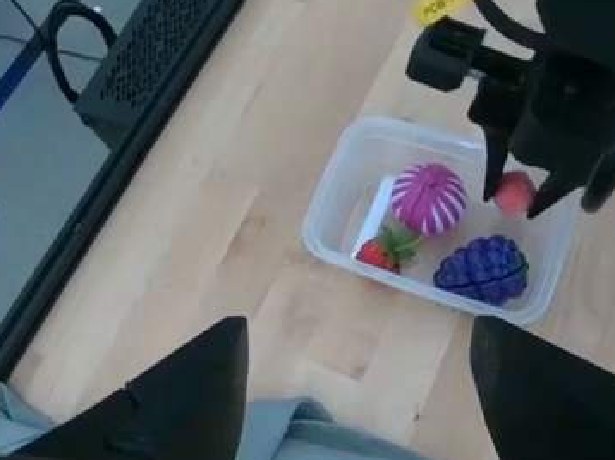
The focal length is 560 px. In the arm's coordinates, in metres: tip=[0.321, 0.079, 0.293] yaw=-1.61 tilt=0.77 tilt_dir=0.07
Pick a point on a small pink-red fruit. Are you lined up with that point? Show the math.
Small pink-red fruit: pixel (512, 193)
Spot straight below the gripper: (377, 450)
Offset right in the picture ≈ 0.096 m
Offset up in the picture ≈ 0.154 m
Picture right, in the arm's axes = (cos(yaw), sin(yaw)) = (cos(-1.61), sin(-1.61)) = (-0.039, -0.999)
Picture up, in the arm's axes = (-sin(yaw), cos(yaw)) = (0.999, -0.039)
Move = offset right × picture right + offset up × picture up = 0.096 × (-0.039, -0.999) + 0.154 × (0.999, -0.039) = (0.150, -0.102) m
Goal = tip + move = (0.321, 0.079) + (0.150, -0.102) = (0.471, -0.023) m
Distance to move = √(0.150² + (-0.102)²) = 0.181 m
Lined up (within 0.02 m)? 0.181 ≥ 0.02, so no
